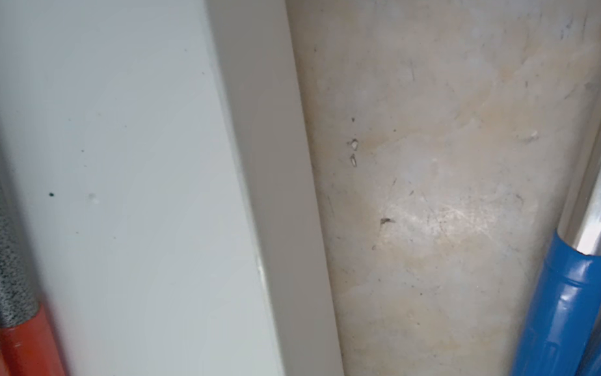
Q: Need to know if the spot at pixel [494, 235] is further from the camera than the spot at pixel [532, 21]. (Y/N)
A: Y
Q: How far apart are the spot at pixel [532, 21] and the spot at pixel [494, 235] in real space, point to point? Roughly is fine. Say it as you would aloud.
A: nine centimetres
Q: Okay, the spot at pixel [562, 141] versus the spot at pixel [35, 329]: which one's closer to the camera?
A: the spot at pixel [562, 141]
Q: Of the two, the spot at pixel [156, 153] and the spot at pixel [516, 208], which is closest to the camera?
A: the spot at pixel [516, 208]
Q: Please determine how far apart the spot at pixel [35, 329] and the spot at pixel [523, 161] are. Roughly is fine. Say it as you would aloud.
A: twenty-seven centimetres
